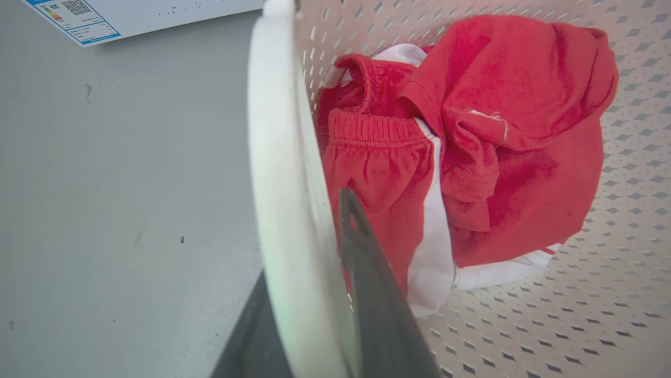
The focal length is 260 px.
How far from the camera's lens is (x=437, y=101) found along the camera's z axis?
0.543 feet

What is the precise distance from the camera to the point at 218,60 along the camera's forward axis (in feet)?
1.55

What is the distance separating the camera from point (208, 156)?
443mm

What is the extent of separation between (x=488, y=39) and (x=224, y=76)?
1.428 ft

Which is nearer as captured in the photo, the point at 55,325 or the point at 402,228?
the point at 402,228

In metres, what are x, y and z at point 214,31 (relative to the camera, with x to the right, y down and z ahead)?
(-0.228, -0.283, 0.481)

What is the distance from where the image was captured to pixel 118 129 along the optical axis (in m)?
0.44

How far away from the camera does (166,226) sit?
0.41 metres

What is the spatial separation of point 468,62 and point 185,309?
0.48 meters

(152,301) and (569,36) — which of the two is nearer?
(569,36)

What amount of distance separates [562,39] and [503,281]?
7.90 inches

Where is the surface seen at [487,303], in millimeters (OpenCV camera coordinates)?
(128, 103, 214)

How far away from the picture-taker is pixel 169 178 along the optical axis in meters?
0.43

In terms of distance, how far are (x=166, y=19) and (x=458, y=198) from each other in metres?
0.56

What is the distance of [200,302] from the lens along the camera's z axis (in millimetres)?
397

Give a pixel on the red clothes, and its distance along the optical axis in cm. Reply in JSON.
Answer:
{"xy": [498, 130], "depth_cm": 16.4}

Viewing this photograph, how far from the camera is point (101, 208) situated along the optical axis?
1.351ft

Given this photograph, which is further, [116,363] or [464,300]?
[116,363]
